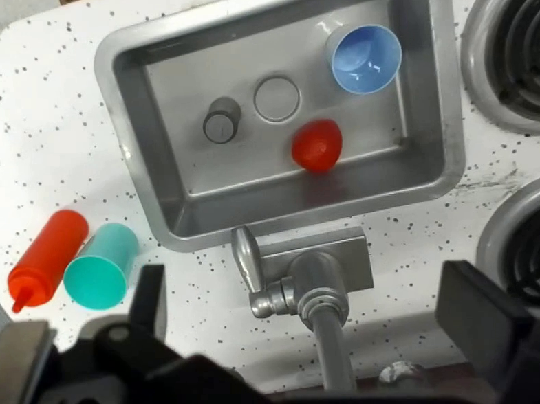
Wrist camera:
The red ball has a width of 4 cm.
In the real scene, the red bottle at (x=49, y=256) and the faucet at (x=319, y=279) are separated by 21 cm, point to point.
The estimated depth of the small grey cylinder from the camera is 41 cm.
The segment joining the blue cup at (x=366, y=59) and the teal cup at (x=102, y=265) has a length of 25 cm.
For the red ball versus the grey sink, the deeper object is the red ball.
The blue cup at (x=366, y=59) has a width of 5 cm.
